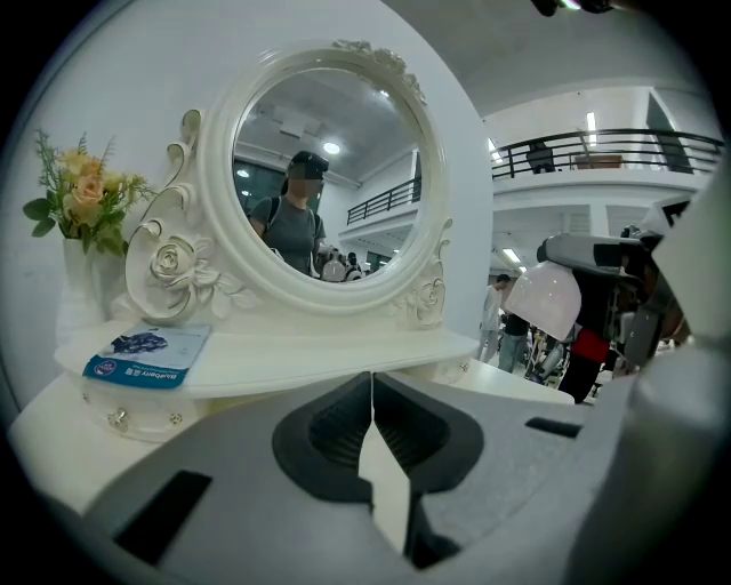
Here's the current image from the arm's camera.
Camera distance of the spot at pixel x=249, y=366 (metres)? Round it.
0.16 metres.
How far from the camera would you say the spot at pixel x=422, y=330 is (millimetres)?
About 443 millimetres from the camera.
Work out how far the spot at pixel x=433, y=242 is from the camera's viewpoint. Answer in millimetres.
Depth: 410 millimetres.
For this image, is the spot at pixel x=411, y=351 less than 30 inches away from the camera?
Yes
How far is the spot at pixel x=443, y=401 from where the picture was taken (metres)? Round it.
0.06 metres, roughly.
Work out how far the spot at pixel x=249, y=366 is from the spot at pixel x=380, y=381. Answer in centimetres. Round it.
16 centimetres or so.
